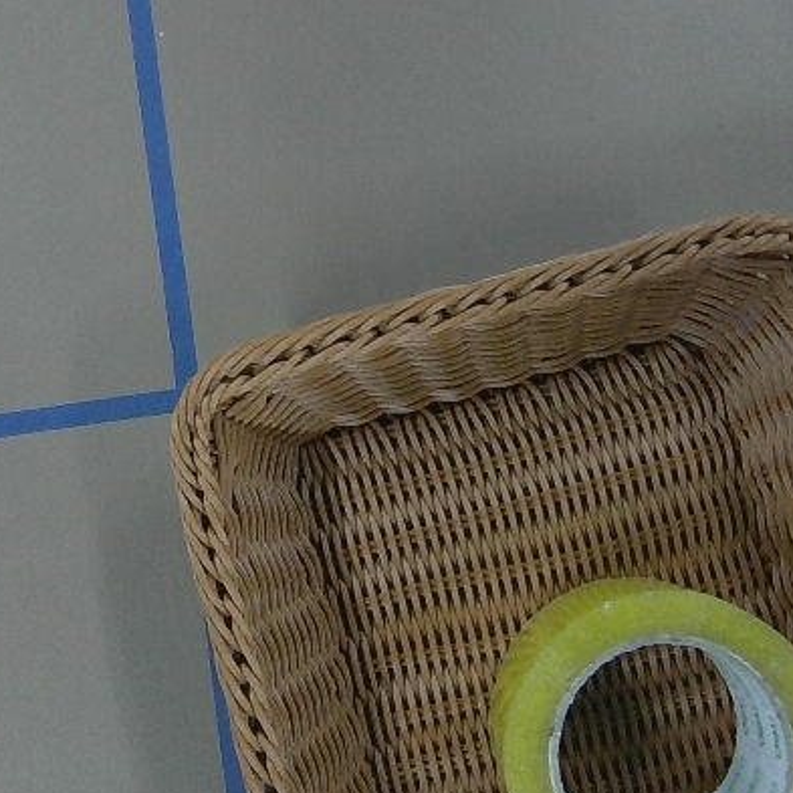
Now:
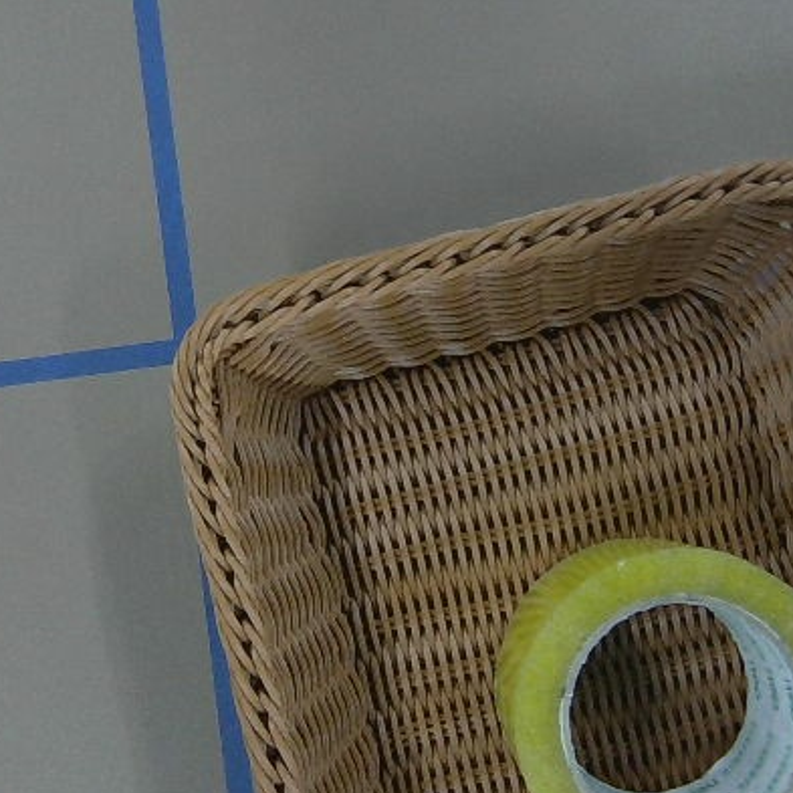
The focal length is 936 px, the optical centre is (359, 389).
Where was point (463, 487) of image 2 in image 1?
[455, 529]
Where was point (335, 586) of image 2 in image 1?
[333, 627]
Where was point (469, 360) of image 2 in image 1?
[460, 406]
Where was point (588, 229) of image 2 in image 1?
[569, 283]
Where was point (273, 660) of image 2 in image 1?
[271, 702]
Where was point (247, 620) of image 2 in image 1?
[245, 663]
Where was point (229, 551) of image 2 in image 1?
[227, 597]
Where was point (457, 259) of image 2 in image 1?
[443, 313]
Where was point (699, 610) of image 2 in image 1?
[687, 648]
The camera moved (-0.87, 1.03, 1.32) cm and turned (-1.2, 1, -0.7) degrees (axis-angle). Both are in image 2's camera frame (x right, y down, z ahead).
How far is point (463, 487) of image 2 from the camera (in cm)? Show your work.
Match in image 1: (455, 529)
Lens distortion: small
Corrected for the turn = (455, 529) rotated by (1.2, -1, 0.7) degrees = (437, 510)
Shift in x = 437 - 463 = -26 px
Pixels from centre = 437 - 359 = 78 px
Depth = (focal length * move right - pixels from centre * move ahead) / shift = (936 * (-0.87) - 78 * 1.32) / (-26) = (-814.32 - 102.96) / (-26) = -917.28 / (-26) = 35.3 cm
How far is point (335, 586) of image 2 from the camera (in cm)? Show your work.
Match in image 1: (333, 627)
Lens distortion: small
Corrected for the turn = (333, 627) rotated by (1.2, -1, 0.7) degrees = (314, 606)
Shift in x = 314 - 335 = -21 px
Pixels from centre = 314 - 359 = -45 px
Depth = (focal length * move right - pixels from centre * move ahead) / shift = (936 * (-0.87) - (-45) * 1.32) / (-21) = (-814.32 - (-59.4)) / (-21) = -754.92 / (-21) = 35.9 cm
